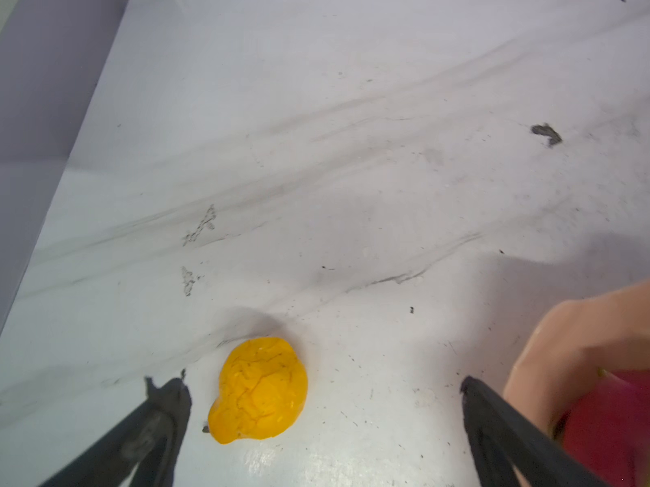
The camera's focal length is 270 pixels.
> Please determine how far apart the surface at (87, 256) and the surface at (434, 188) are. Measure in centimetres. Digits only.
36.2
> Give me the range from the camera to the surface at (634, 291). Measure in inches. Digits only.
7.4
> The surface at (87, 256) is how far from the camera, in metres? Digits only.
0.285
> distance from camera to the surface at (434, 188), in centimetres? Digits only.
27.7
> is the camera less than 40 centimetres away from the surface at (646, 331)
Yes
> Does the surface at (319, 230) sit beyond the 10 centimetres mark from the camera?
Yes
